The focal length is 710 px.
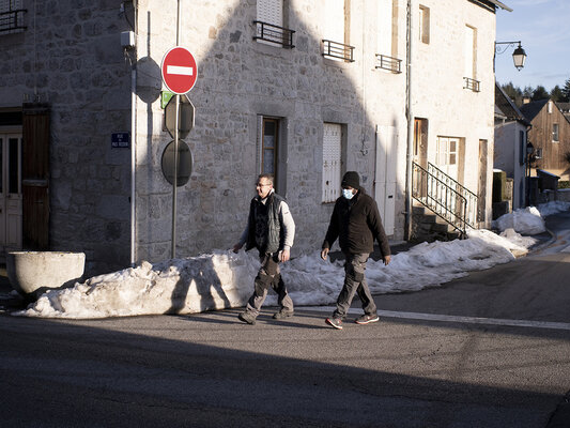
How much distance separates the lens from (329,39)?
14775 mm

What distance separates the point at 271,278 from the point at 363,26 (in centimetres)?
912

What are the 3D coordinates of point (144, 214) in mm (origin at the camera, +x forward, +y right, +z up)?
(10589, -2089, -8)

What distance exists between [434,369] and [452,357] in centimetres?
50

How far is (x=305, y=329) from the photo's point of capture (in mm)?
7807

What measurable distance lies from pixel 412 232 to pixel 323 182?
13.3ft

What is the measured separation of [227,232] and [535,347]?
615 cm

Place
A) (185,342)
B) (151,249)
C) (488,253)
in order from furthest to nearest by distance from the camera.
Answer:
1. (488,253)
2. (151,249)
3. (185,342)

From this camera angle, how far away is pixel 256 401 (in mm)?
5154

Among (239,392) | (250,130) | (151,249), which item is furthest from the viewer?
(250,130)

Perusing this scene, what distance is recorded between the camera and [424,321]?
8.37 metres

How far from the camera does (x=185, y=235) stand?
36.8 feet

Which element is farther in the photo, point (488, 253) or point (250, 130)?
point (488, 253)

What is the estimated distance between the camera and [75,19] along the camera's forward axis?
11093mm

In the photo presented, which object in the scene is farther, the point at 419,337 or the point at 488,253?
the point at 488,253

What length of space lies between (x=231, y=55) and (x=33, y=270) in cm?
536

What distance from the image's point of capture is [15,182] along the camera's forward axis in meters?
12.6

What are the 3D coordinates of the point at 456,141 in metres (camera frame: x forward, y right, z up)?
(21.07, 5.05, 2.13)

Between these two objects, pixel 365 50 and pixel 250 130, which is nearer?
pixel 250 130

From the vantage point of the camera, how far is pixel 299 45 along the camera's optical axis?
13675 millimetres

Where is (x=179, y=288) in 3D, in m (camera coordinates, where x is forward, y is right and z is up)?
(8.55, -1.27, -0.89)

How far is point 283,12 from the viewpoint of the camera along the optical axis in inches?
528

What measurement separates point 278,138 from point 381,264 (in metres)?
3.16
